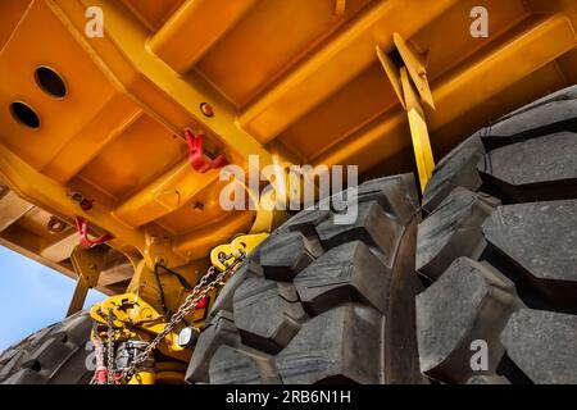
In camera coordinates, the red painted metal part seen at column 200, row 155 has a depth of 390 centimeters.
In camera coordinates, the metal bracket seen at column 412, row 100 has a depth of 348 centimeters.
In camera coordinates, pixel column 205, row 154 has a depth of 397 centimeters.
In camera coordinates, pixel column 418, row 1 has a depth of 348 centimeters.
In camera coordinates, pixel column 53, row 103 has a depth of 412 centimeters.
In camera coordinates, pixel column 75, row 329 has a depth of 491 centimeters.
